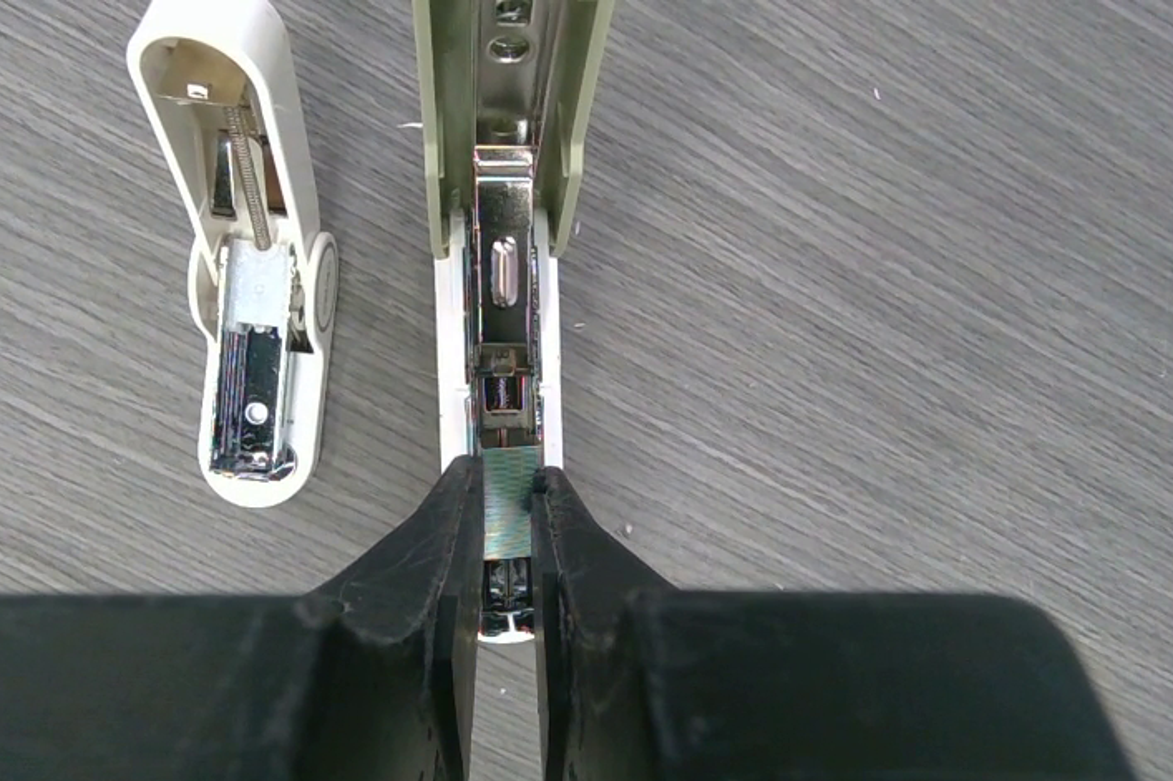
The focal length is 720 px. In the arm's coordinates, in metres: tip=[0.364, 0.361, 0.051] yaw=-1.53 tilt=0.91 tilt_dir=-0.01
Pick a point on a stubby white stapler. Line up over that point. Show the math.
Stubby white stapler: pixel (208, 50)
Spot straight below the gripper: (500, 469)
Offset right in the picture ≈ -0.050 m
Offset up in the picture ≈ 0.071 m
Picture right, in the arm's axes = (cos(yaw), sin(yaw)) = (cos(-1.53), sin(-1.53)) = (0.041, -0.999)
Picture up, in the arm's axes = (-sin(yaw), cos(yaw)) = (0.999, 0.041)
Move = offset right * picture right + offset up * picture up = -0.050 * (0.041, -0.999) + 0.071 * (0.999, 0.041) = (0.069, 0.053) m
Goal = tip + move = (0.364, 0.361) + (0.069, 0.053) = (0.433, 0.414) m
Length of the move = sqrt(0.069^2 + 0.053^2) = 0.087 m
Lined up already (within 0.02 m)? 0.087 >= 0.02, so no
